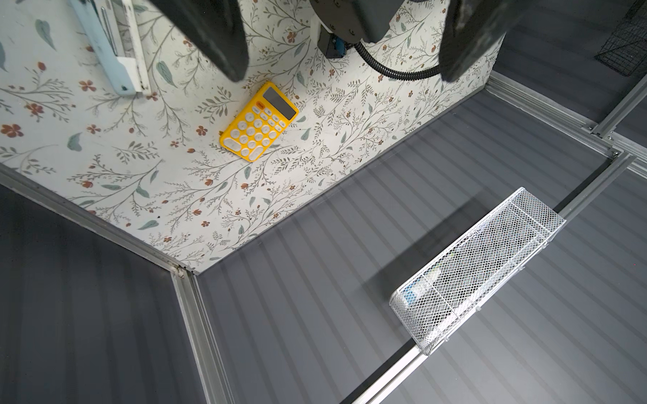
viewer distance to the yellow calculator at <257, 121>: 17.9 inches
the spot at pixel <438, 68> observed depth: 11.8 inches
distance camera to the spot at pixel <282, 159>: 22.1 inches
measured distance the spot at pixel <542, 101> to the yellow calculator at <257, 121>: 36.8 inches
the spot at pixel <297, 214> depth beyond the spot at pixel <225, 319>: 5.1 inches
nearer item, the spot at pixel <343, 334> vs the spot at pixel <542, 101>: the spot at pixel <343, 334>
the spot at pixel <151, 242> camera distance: 20.3 inches
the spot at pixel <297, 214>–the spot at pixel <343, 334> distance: 13.3 inches
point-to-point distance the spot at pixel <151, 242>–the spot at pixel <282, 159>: 12.1 inches
